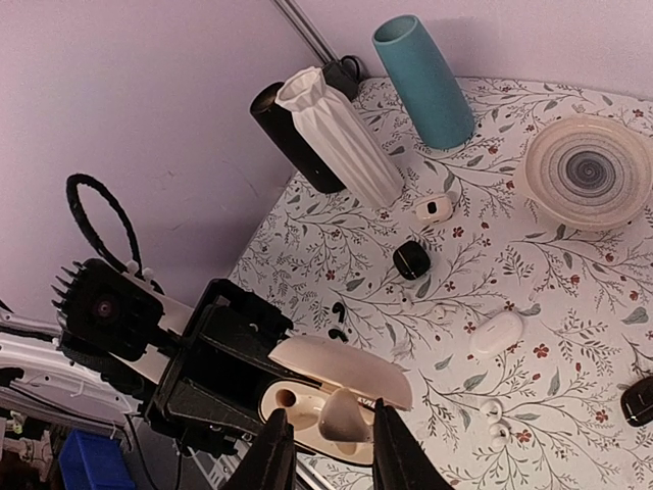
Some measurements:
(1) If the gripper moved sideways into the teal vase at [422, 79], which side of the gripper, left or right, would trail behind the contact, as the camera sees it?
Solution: Left.
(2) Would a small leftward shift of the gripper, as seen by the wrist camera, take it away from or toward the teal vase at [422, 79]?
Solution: Away from.
